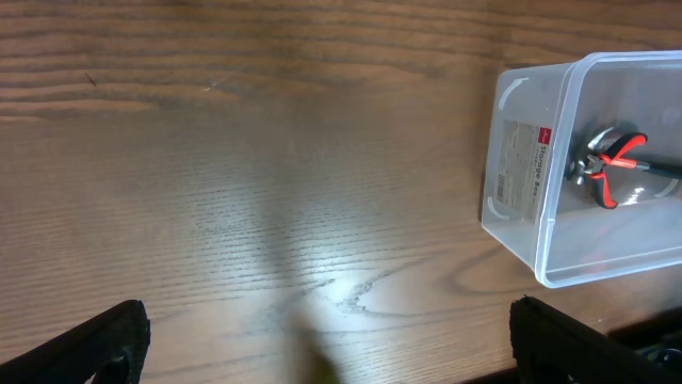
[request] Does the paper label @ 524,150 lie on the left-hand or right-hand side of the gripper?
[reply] My answer: right.
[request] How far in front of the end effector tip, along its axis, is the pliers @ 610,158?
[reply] Estimated 26.0 cm.
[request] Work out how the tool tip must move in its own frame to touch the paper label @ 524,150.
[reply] The gripper should go 15.3 cm right, 2.3 cm down and 20.5 cm forward.
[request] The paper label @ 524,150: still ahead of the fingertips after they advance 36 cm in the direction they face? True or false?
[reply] False.
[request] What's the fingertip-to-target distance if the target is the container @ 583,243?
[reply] It measures 44.1 cm.
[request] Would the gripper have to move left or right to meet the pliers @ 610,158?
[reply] Should be right.
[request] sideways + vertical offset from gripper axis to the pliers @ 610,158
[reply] To center the pliers @ 610,158 on the tool axis, the gripper moves 27.3 cm right and 5.0 cm down.
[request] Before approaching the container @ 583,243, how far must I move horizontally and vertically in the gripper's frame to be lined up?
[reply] To line the gripper up with the container @ 583,243 in its own frame, it should move 29.4 cm right and 16.9 cm down.
